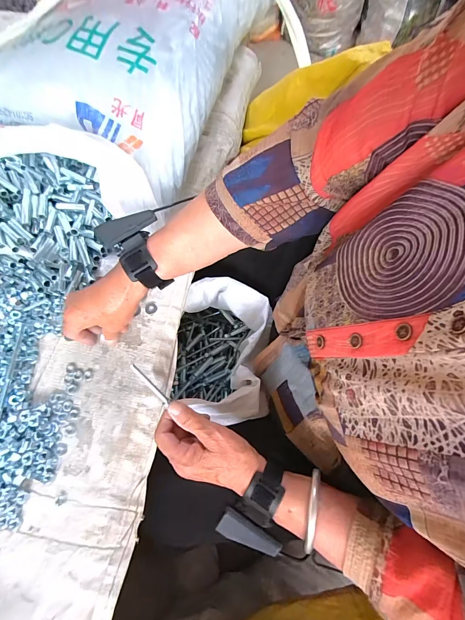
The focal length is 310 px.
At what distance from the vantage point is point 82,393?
41.9cm

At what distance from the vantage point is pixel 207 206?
330 mm

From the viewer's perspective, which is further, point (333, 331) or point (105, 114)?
point (105, 114)

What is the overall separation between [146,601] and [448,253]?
75.2 cm

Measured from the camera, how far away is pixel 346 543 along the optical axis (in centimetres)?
29.0

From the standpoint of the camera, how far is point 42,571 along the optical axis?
33.7 cm

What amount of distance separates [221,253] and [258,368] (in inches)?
8.40

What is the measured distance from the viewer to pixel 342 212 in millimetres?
295

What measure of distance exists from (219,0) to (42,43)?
294mm

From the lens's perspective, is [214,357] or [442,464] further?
[214,357]

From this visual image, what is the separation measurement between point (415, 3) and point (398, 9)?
0.210 feet

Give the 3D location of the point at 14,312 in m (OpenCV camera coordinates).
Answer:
(-0.314, 0.004, 0.440)

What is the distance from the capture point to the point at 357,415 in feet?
0.886

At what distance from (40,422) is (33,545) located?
0.133 metres

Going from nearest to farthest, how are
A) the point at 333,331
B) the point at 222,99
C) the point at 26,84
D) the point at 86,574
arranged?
the point at 333,331 < the point at 86,574 < the point at 26,84 < the point at 222,99

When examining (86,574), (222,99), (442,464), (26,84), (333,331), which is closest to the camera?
(442,464)

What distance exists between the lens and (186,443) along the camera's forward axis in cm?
34.1

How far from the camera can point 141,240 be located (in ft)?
1.172

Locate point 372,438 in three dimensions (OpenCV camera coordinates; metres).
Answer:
(0.117, 0.108, 0.257)

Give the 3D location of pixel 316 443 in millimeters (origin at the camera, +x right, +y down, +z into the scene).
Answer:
(104, 165, 378)

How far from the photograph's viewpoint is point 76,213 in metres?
0.491

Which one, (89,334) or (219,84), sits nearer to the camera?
(89,334)

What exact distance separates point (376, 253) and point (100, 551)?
41.8 cm
